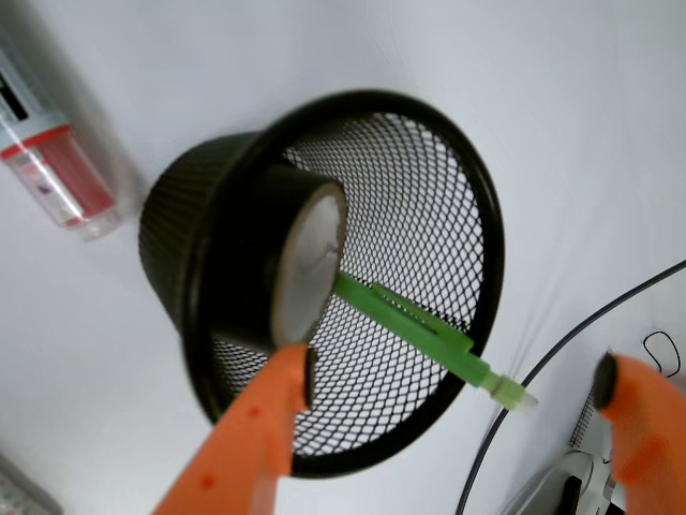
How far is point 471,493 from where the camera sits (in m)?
0.38

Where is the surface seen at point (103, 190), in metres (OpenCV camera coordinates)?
(-0.083, -0.024, 0.122)

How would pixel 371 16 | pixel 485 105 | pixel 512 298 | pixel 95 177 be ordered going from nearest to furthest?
1. pixel 95 177
2. pixel 371 16
3. pixel 485 105
4. pixel 512 298

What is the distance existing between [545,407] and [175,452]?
1.416 ft

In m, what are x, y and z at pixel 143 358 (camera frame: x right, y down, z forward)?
(-0.089, 0.040, 0.154)

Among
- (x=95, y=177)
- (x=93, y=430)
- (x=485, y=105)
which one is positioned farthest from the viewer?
(x=485, y=105)

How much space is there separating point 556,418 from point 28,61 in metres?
0.58

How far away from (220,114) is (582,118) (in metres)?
0.34

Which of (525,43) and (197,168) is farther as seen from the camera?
(525,43)

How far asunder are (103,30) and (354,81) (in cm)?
10.9

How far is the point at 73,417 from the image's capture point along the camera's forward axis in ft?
0.47

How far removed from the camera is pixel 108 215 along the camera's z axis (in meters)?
0.12

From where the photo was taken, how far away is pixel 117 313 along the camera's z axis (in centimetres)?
14.5

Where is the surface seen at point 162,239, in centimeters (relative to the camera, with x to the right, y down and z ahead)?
(-6.5, -0.8, 12.4)

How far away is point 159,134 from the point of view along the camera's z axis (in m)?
0.14

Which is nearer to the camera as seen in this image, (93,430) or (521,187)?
(93,430)

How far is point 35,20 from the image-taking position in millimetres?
113

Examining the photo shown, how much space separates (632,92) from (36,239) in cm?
51.0

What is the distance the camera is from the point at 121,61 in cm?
13.0

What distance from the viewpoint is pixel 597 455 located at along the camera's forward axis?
2.030ft

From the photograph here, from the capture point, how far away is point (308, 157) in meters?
0.16

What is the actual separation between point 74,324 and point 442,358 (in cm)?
13.4

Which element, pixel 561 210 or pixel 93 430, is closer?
pixel 93 430
